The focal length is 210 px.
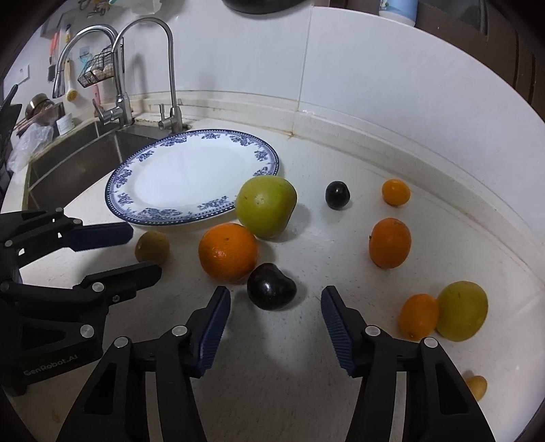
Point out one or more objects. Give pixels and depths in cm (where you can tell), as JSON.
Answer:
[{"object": "small brown-green fruit", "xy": [152, 247], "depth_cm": 13.1}, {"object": "dark plum", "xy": [271, 286], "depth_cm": 12.0}, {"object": "steel sink", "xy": [78, 160]}, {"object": "big green fruit", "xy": [266, 206], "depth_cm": 14.4}, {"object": "small yellow fruit", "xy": [477, 388]}, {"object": "blue-rimmed white plate", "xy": [262, 156], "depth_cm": 25.0}]

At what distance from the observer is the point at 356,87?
0.241 m

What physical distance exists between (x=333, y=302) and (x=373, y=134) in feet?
0.948

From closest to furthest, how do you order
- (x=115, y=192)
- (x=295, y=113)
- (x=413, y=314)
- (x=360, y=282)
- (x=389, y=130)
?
1. (x=413, y=314)
2. (x=360, y=282)
3. (x=115, y=192)
4. (x=389, y=130)
5. (x=295, y=113)

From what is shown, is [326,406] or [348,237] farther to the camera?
[348,237]

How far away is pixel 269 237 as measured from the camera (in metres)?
0.161

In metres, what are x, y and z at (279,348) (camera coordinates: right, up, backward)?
(0.002, -0.070, -0.116)

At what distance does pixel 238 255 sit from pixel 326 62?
0.312 m

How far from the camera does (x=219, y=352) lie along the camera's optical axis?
0.361 ft

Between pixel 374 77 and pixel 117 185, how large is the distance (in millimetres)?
374

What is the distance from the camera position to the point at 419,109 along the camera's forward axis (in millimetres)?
210

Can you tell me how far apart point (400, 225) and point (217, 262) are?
0.137m

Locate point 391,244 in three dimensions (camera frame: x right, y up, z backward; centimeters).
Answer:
(8.7, -0.8, -14.1)

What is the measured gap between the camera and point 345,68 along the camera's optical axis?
22.7 cm

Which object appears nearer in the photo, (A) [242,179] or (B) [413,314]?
(B) [413,314]

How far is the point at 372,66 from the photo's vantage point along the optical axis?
205mm

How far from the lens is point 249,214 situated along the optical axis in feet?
0.490

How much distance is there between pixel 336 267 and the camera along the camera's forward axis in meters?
0.161
